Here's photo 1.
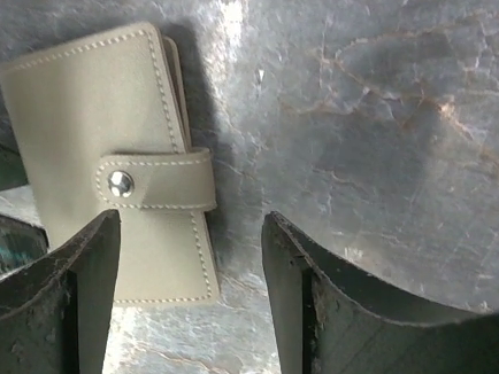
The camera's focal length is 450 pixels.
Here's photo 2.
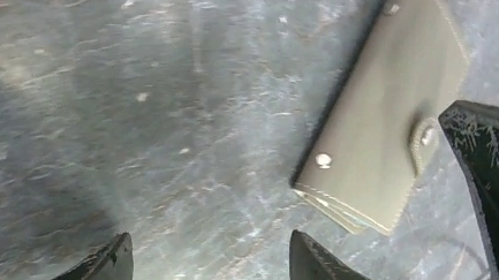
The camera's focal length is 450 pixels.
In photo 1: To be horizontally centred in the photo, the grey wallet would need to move right.
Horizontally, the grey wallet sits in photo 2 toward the right.
